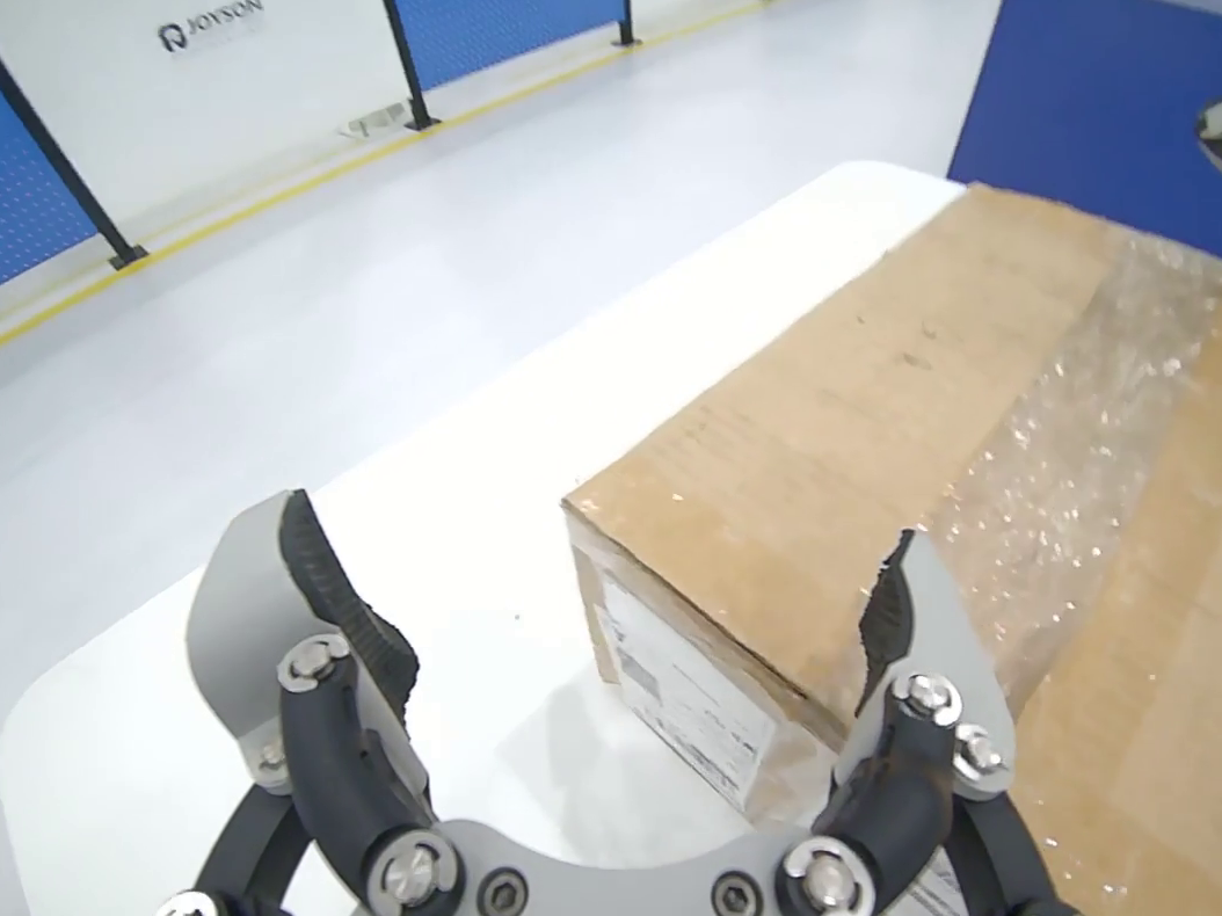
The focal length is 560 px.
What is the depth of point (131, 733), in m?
0.304
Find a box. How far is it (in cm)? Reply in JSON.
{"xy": [1132, 445], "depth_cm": 18.5}
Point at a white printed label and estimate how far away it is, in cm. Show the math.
Pixel: (714, 721)
Endpoints: (599, 618), (759, 768)
Span in the image = √((759 − 599)² + (768 − 618)²) = 219 px
Physical span ≈ 8.0 cm
Depth = focal length × physical span / span in the image = 560 × 8.0 / 219 = 20.5 cm
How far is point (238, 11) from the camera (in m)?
1.834
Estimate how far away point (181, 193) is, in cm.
203.8
